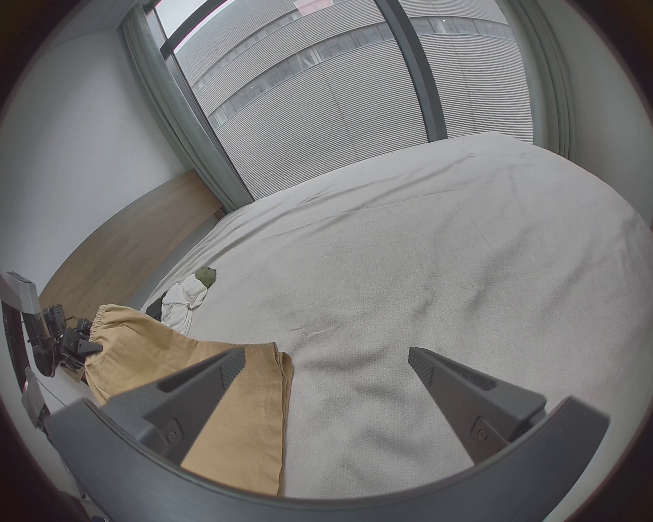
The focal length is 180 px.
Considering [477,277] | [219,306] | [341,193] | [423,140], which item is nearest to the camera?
[477,277]

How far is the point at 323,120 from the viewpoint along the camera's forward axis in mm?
900

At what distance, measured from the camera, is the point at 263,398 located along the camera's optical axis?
168 millimetres

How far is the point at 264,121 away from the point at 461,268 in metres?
1.33

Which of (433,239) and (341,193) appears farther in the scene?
(341,193)

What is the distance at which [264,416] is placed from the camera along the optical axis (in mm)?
154

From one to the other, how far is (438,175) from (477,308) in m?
0.42

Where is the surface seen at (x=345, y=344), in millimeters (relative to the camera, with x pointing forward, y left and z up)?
(190, -22, -94)

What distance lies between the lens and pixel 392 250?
0.27 metres

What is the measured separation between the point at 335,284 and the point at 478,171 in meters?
0.50

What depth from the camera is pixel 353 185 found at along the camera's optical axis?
1.941 ft

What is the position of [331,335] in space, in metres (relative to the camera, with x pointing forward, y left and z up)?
(0.207, -0.007, -0.090)

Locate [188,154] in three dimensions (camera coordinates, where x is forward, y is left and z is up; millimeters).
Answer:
(957, 1004, 786)

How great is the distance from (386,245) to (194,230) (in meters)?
1.27

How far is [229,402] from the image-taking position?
180mm

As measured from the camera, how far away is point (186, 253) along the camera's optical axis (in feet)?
3.31

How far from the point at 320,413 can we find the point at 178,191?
144.4cm

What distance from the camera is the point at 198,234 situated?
1.12m

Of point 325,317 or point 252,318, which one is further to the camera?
point 252,318

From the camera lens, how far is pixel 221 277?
1.547ft

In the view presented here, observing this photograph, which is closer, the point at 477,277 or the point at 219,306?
the point at 477,277

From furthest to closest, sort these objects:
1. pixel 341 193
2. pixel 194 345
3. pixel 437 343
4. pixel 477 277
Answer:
pixel 341 193, pixel 194 345, pixel 477 277, pixel 437 343

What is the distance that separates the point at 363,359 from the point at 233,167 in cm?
150.2
